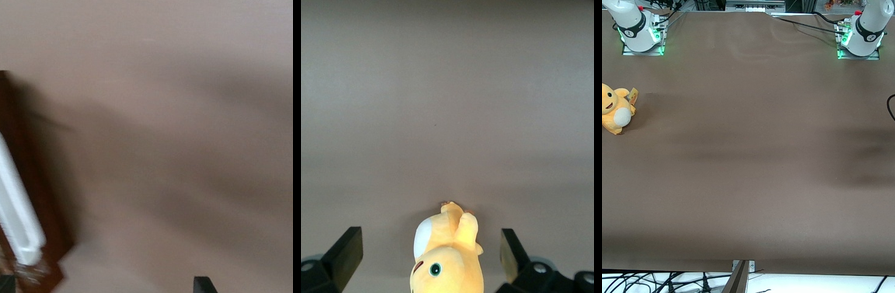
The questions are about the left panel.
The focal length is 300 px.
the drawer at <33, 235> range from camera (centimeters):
44.1
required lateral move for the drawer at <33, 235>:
left
